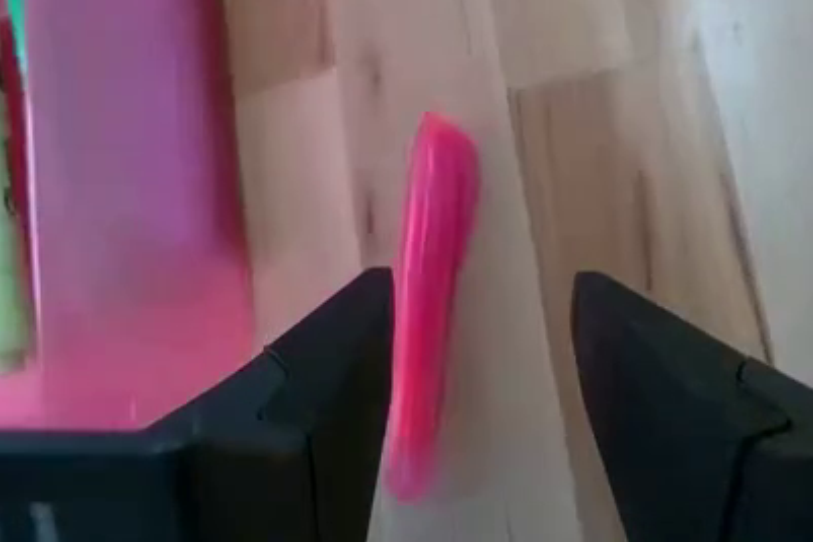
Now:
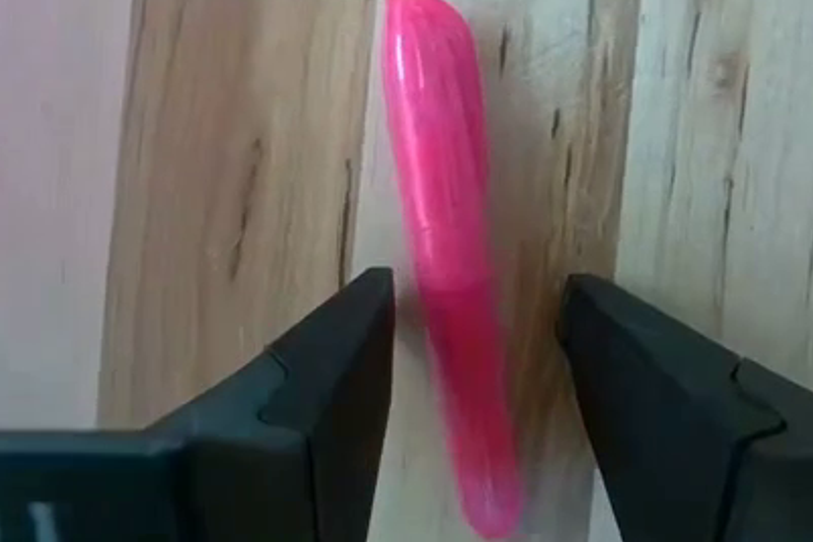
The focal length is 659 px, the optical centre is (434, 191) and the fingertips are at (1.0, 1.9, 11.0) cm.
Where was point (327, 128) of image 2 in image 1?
[695, 154]
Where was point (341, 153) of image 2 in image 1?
[714, 170]
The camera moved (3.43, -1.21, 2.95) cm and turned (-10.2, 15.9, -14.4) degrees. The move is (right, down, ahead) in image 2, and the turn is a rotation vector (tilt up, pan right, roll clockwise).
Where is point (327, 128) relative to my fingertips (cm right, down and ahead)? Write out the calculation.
Match in image 1: (695, 154)
Lens distortion: small
Corrected for the turn = (695, 154) rotated by (10.2, -15.9, 14.4) degrees = (519, 82)
Parallax in x = 519 - 327 = 192 px
Pixels from centre = 519 - 434 = 85 px
Depth = (focal length * move right - pixels from centre * move ahead) / parallax = (659 * 3.43 - 85 * 2.95) / 192 = (2260.37 - 250.75) / 192 = 2009.62 / 192 = 10.5 cm
Right of the camera = (x - centre x) * depth / focal length = (327 - 434) * 10.5 / 659 = -1.7 cm
Down from the camera = (y - centre y) * depth / focal length = (128 - 191) * 10.5 / 659 = -1.0 cm
From the fingertips = (right, down, depth) - fingertips = (-1.7, -1.0, 10.5) - (1.0, 1.9, 11.0) = (-2.7, -2.9, -0.5) cm
Between the fingers? no
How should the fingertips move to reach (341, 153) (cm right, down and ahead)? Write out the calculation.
Match in image 1: (714, 170)
Lens distortion: small
Corrected for the turn = (714, 170) rotated by (10.2, -15.9, 14.4) degrees = (531, 102)
Parallax in x = 531 - 341 = 190 px
Pixels from centre = 531 - 434 = 97 px
Depth = (focal length * move right - pixels from centre * move ahead) / parallax = (659 * 3.43 - 97 * 2.95) / 190 = (2260.37 - 286.15) / 190 = 1974.22 / 190 = 10.4 cm
Right of the camera = (x - centre x) * depth / focal length = (341 - 434) * 10.4 / 659 = -1.5 cm
Down from the camera = (y - centre y) * depth / focal length = (153 - 191) * 10.4 / 659 = -0.6 cm
From the fingertips = (right, down, depth) - fingertips = (-1.5, -0.6, 10.4) - (1.0, 1.9, 11.0) = (-2.5, -2.5, -0.6) cm
Between the fingers? no
